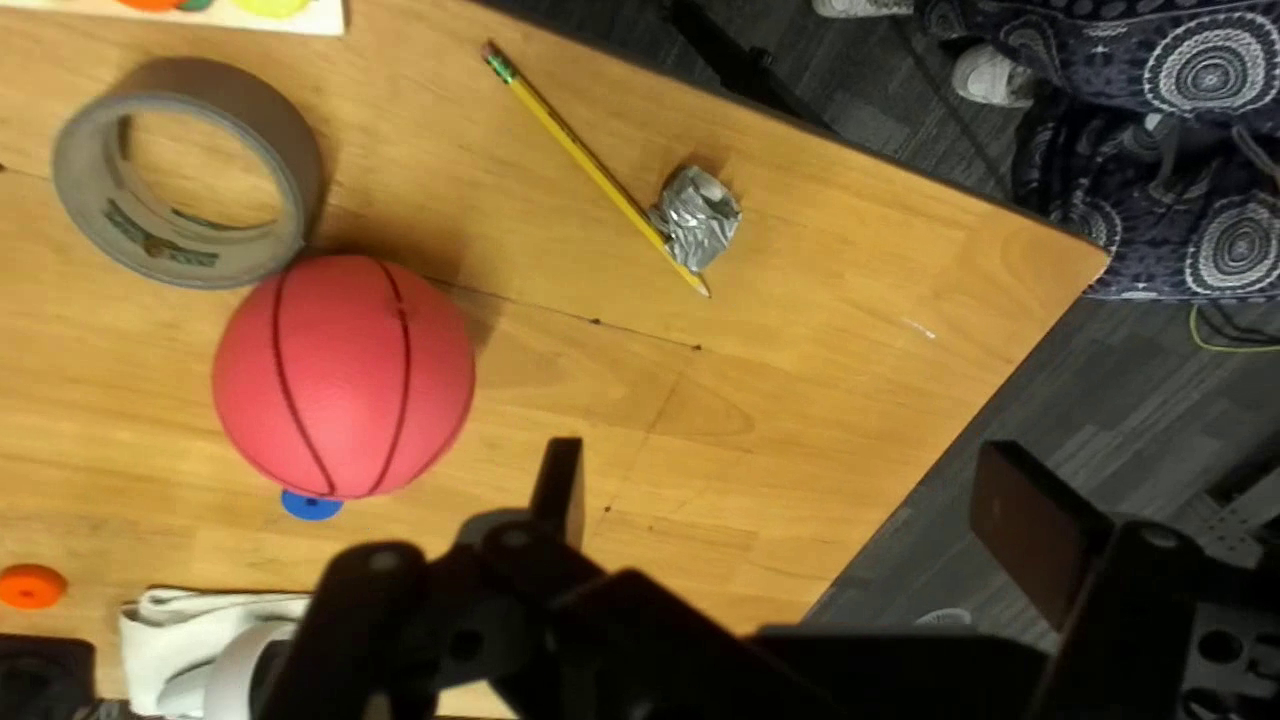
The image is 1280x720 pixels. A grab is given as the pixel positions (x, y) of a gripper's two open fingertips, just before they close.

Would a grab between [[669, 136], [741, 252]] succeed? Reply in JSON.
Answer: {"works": true}

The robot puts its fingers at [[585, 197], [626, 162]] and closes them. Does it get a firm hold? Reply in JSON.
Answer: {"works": true}

